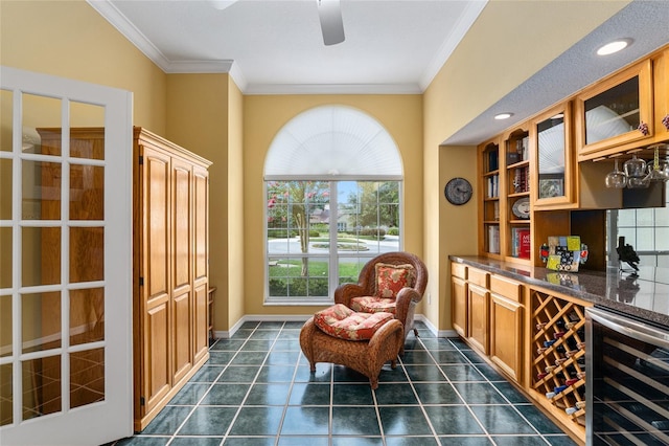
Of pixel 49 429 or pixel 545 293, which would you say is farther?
pixel 545 293

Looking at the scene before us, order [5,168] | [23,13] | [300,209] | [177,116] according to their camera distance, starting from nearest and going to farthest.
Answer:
[5,168] → [23,13] → [177,116] → [300,209]

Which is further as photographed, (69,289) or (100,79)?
(100,79)

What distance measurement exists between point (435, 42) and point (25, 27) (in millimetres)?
3333

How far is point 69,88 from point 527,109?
323 centimetres

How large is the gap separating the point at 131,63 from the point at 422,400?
3.98 metres

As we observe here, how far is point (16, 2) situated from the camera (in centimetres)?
217

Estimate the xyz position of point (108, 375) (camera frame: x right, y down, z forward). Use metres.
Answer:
(-1.41, 0.95, 2.13)

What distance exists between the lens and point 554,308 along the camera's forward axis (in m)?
2.32

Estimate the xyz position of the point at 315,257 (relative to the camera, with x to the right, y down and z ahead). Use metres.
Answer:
(-0.27, 0.47, 4.76)

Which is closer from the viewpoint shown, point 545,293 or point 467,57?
point 545,293

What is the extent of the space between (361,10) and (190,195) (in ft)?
7.18

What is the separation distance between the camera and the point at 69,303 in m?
2.04

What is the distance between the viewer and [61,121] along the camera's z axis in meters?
2.01

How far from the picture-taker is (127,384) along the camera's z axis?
216 cm

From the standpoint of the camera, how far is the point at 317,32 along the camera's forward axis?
330 centimetres

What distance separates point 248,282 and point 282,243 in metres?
0.70

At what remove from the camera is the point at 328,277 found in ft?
15.6

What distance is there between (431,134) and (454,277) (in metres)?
1.78

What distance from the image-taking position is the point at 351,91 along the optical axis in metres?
4.62

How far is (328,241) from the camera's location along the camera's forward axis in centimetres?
477

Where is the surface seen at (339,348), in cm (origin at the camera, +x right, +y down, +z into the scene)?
(4, 105, 288)

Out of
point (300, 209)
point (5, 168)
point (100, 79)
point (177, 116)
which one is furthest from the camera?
point (300, 209)
